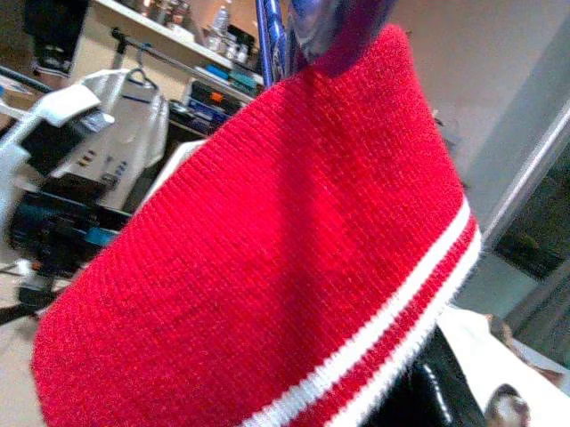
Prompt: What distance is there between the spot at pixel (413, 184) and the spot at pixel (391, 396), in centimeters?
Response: 4 cm

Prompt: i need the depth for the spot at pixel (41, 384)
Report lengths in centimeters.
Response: 6 cm

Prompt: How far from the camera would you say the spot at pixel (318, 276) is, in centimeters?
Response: 6 cm

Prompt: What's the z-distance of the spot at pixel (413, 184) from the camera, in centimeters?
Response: 6 cm

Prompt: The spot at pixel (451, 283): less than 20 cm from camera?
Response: yep

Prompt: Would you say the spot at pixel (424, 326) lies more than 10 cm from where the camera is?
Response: nope

